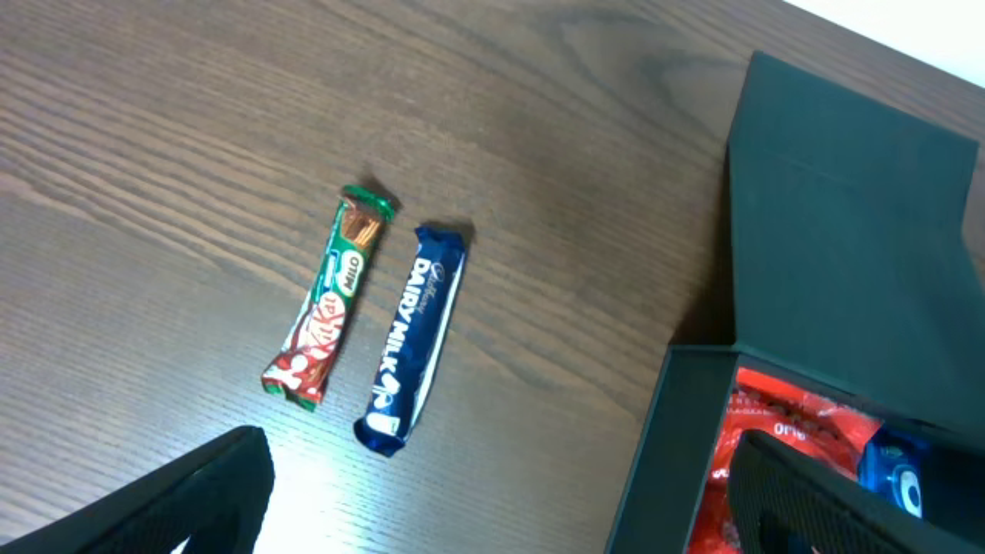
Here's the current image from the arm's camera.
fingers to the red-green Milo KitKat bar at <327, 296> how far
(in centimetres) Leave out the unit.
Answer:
23.4
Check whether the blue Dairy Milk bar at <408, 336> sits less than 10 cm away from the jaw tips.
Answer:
no
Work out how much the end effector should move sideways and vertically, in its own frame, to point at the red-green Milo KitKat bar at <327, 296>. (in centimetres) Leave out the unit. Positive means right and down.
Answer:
-10.3, 7.2
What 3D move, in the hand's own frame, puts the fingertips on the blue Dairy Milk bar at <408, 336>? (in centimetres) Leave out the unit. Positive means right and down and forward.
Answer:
-5.4, 9.6, 19.0
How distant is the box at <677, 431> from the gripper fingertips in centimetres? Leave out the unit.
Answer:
24.4
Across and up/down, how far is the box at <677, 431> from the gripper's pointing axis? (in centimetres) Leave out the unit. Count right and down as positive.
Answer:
11.1, 14.6
